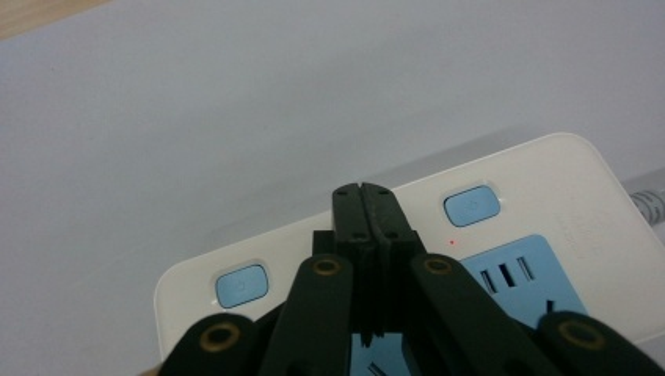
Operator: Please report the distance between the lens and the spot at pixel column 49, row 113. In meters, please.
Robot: 0.189
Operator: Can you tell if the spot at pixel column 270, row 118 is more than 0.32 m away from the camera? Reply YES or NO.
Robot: NO
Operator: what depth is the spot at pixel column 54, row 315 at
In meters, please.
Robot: 0.150
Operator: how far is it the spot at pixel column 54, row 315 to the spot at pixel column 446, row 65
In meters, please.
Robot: 0.218
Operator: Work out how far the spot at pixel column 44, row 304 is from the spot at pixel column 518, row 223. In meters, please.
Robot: 0.200
